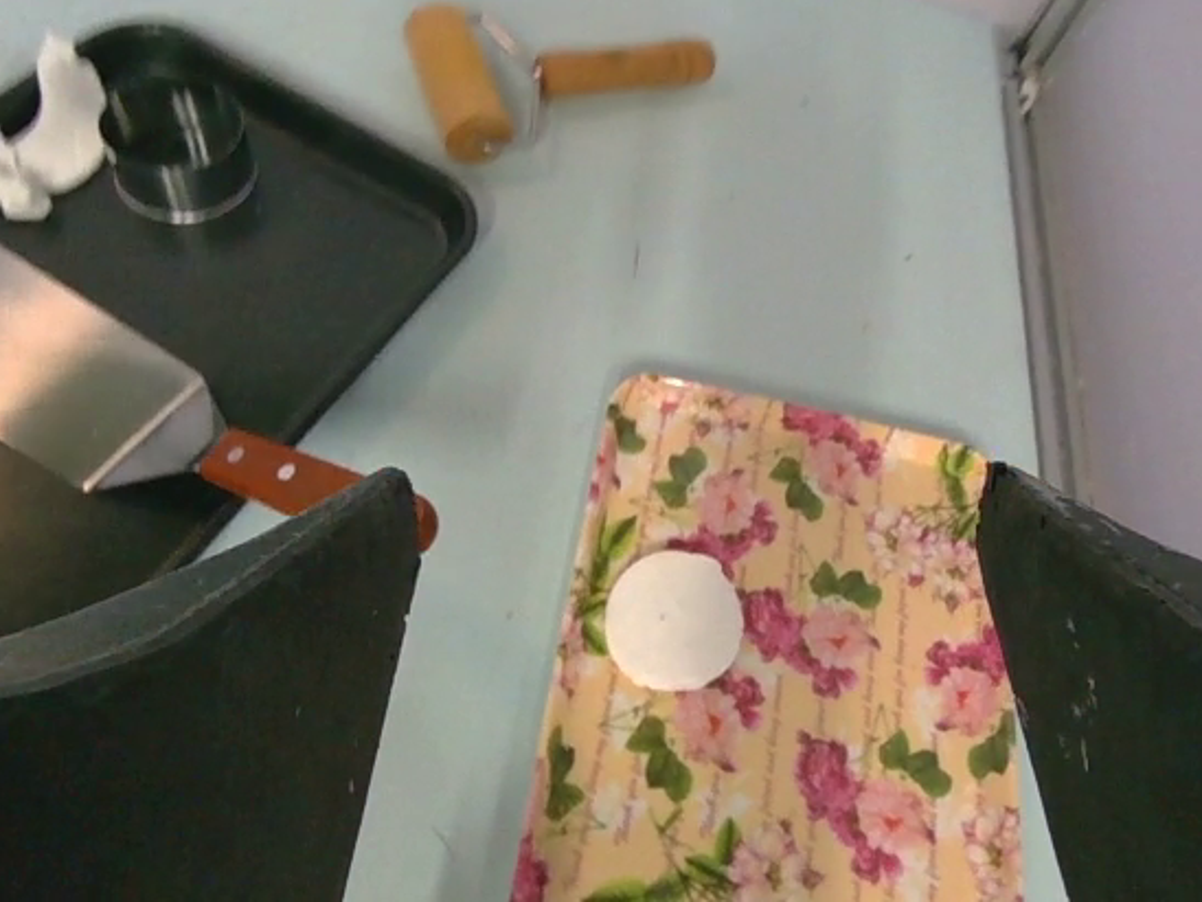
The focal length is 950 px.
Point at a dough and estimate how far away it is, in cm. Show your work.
Position in the image: (670, 619)
Edges: (674, 549), (674, 692)
Apparent size = 692 - 549 = 143 px
Real size ≈ 6.5 cm
Distance = focal length · real size / apparent size = 950 · 6.5 / 143 = 43.2 cm
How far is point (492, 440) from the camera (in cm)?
46.9
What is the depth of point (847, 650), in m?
0.450
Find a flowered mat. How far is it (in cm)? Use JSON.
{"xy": [863, 725], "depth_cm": 43.4}
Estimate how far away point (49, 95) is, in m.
0.482
